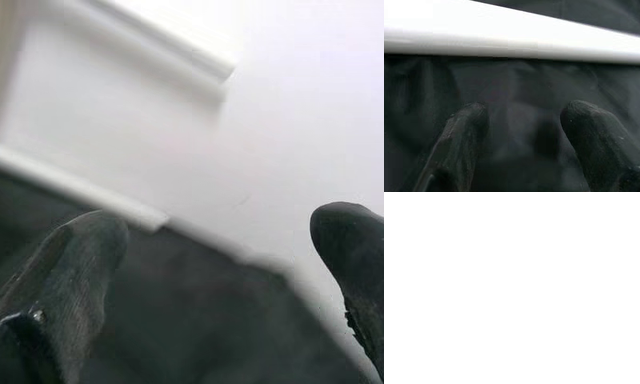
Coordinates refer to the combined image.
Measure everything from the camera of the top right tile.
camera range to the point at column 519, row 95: 4.9 in.
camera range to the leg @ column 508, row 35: 4.7 in.
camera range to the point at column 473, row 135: 2.9 in.
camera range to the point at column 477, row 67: 5.0 in.
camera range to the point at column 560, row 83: 5.6 in.
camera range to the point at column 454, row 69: 4.7 in.
